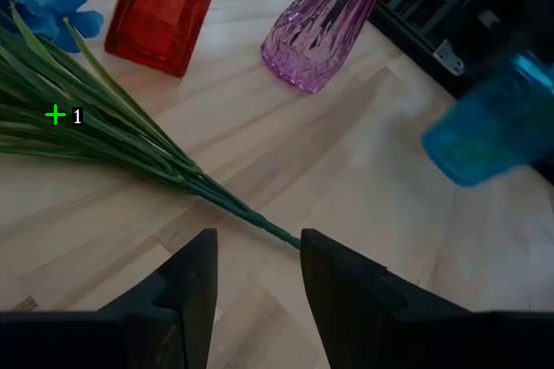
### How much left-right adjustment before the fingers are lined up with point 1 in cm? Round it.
Left: 9cm

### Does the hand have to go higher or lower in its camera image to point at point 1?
Up

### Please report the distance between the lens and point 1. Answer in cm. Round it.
14cm

